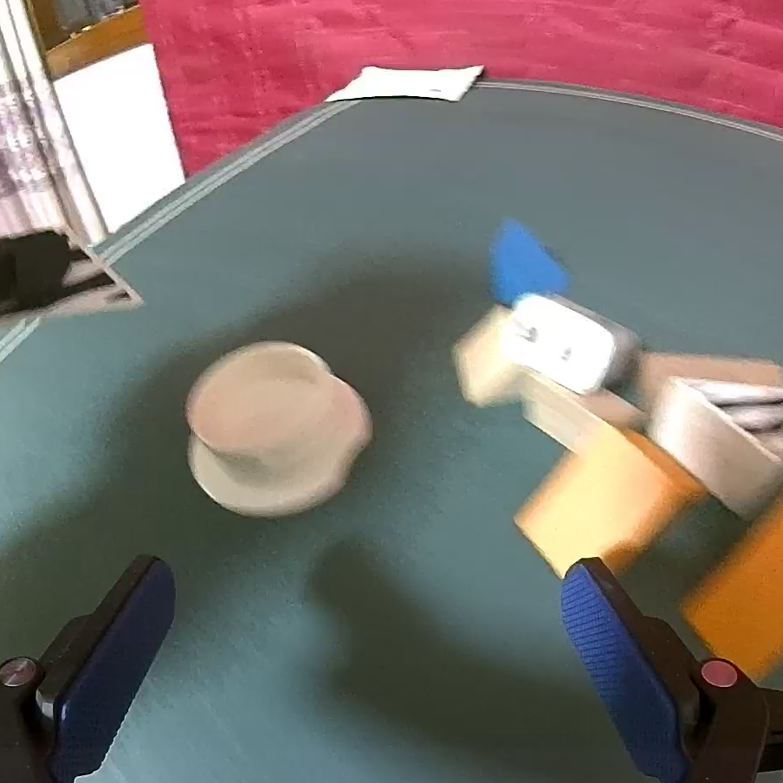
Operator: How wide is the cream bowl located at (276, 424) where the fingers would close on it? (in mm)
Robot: Just about 62 millimeters.
